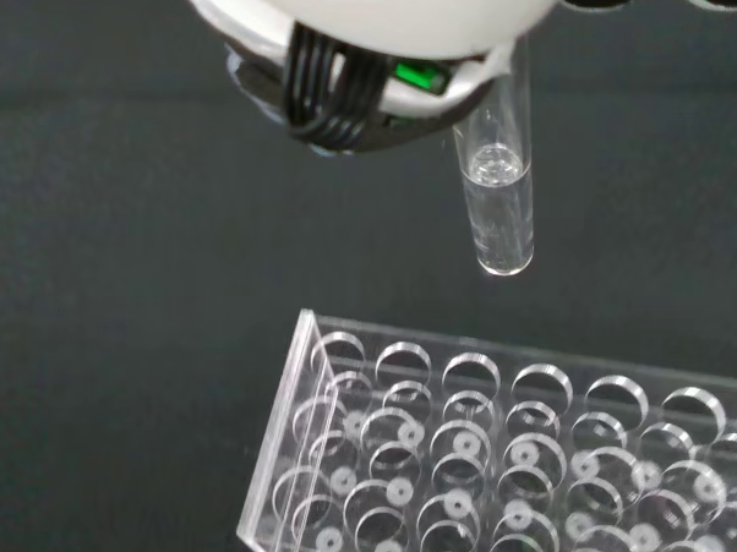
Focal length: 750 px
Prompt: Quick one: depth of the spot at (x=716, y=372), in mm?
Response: 325 mm

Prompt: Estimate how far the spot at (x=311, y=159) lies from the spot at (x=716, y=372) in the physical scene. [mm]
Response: 221 mm

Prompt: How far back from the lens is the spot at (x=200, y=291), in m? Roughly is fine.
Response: 0.37 m

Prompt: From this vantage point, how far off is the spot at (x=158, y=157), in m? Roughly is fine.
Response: 0.41 m

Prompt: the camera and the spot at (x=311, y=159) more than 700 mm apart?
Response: No

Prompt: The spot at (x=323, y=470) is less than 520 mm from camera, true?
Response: Yes

